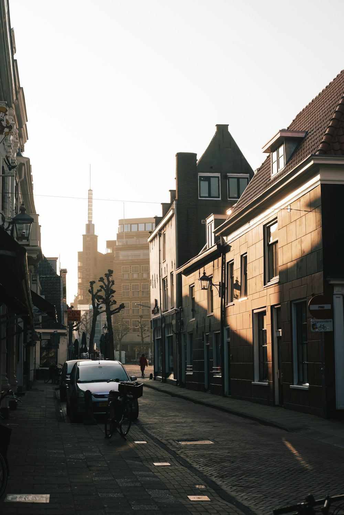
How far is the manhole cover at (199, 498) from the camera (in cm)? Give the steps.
Edge pixels: (188, 498), (209, 498)
Actual size ≈ 24.9 cm
Apparent size = 209 - 188 = 21 px
Focal length ≈ 640 px
Distance = focal length × actual size / apparent size = 640 × 24.9 / 21 = 758.9 cm
